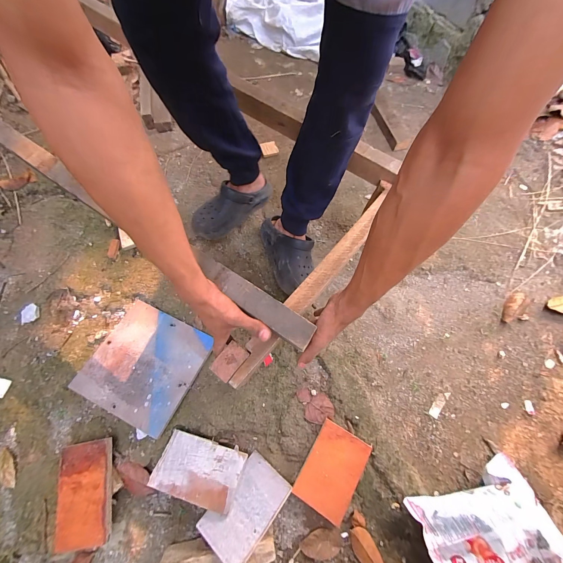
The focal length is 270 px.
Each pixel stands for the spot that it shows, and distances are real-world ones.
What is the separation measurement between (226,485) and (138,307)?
0.474m

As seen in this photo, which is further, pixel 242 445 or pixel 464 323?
pixel 464 323

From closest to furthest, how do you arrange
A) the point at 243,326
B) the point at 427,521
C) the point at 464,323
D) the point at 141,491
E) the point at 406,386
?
the point at 243,326 < the point at 427,521 < the point at 141,491 < the point at 406,386 < the point at 464,323

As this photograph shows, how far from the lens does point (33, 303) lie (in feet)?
2.383

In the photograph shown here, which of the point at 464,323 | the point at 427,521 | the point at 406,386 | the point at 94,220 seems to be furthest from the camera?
the point at 94,220

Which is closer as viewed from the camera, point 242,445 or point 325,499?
point 325,499

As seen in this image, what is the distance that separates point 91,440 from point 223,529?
34.7cm

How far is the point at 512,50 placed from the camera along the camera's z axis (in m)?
0.155

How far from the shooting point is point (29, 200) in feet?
2.967

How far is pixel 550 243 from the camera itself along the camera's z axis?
0.829 meters

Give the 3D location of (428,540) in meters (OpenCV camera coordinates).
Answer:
(0.280, 0.492, 0.512)

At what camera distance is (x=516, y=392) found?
67.9 cm

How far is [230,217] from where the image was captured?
2.520ft

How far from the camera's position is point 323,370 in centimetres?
68.4

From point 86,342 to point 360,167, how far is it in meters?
0.813

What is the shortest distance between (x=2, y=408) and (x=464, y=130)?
992 millimetres

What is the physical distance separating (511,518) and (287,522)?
0.418 m

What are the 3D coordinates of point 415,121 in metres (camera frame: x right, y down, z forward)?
(0.531, -0.635, 1.067)

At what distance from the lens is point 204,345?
0.674 metres

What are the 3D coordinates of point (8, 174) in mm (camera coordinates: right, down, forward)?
(-953, -374, 942)

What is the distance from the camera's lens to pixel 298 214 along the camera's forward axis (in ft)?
2.209

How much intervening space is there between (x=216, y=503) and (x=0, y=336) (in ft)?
2.281

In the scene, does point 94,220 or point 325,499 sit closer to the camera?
point 325,499
